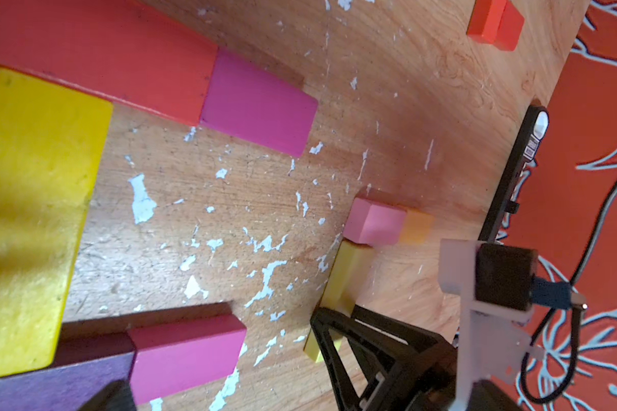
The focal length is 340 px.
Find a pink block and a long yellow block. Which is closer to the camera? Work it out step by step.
Pink block: pixel (186, 354), depth: about 16.2 cm
Long yellow block: pixel (40, 131), depth: about 9.6 cm
Comparison: 9.6 < 16.2
Answer: long yellow block
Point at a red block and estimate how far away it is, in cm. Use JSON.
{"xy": [71, 31], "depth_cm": 9.4}
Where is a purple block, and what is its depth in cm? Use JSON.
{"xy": [254, 108], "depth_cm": 14.3}
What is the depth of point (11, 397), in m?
0.113
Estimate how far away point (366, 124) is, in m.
0.229
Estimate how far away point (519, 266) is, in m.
0.192
